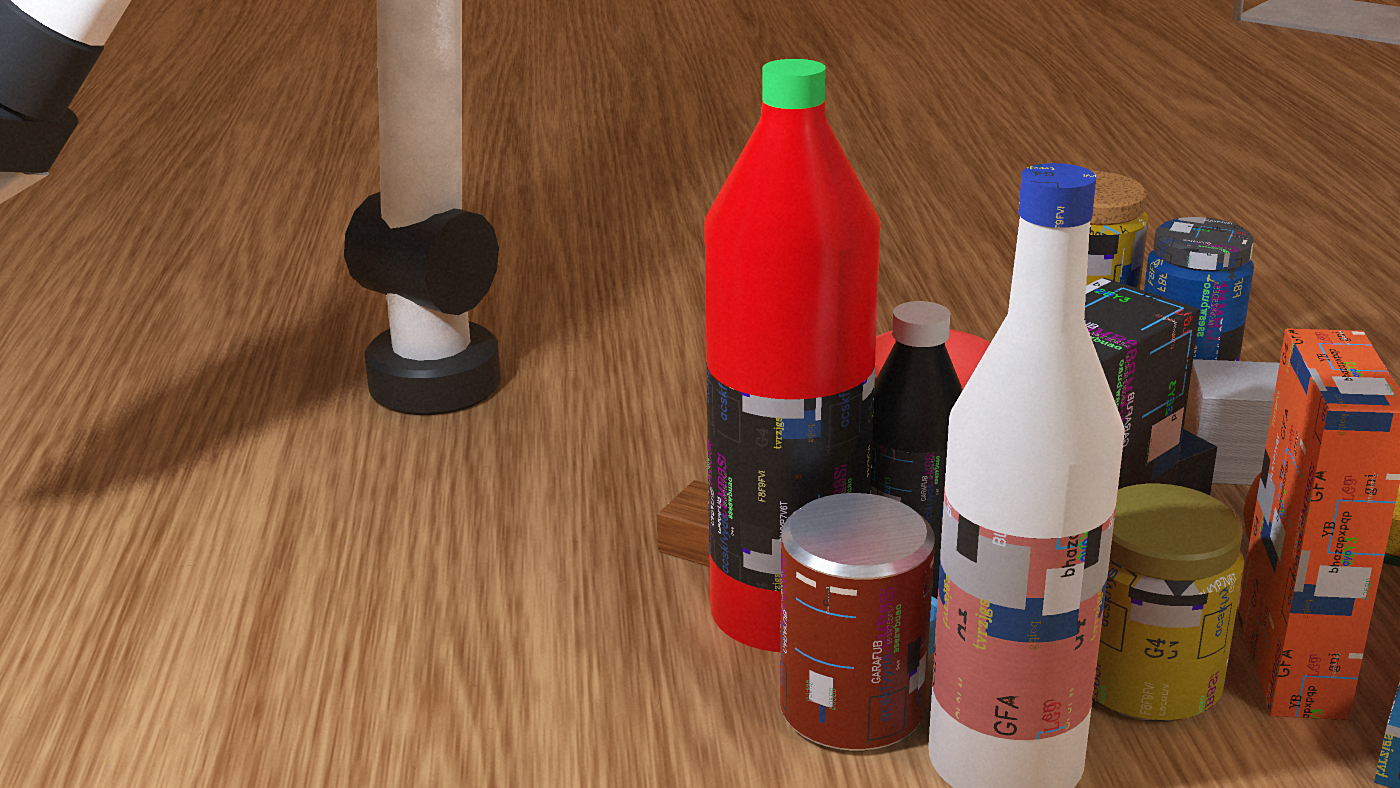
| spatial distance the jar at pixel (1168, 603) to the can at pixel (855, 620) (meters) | 0.154 |
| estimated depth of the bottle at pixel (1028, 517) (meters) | 0.686 |
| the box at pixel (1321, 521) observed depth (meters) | 0.760 |
